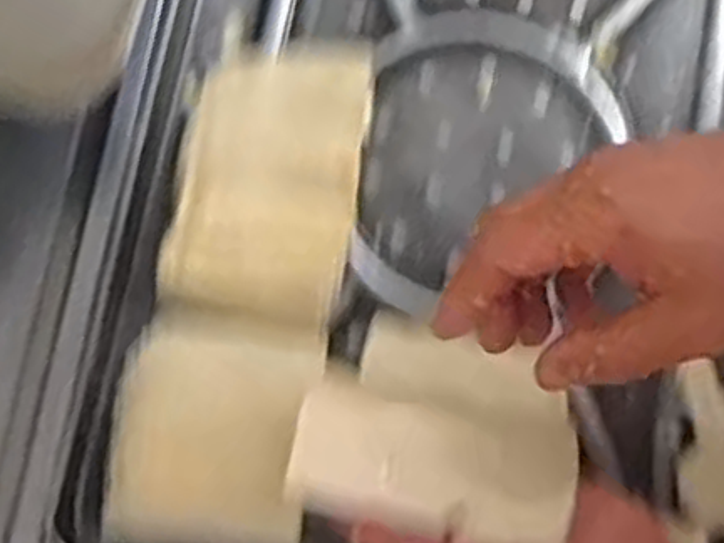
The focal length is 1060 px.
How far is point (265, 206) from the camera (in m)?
0.634
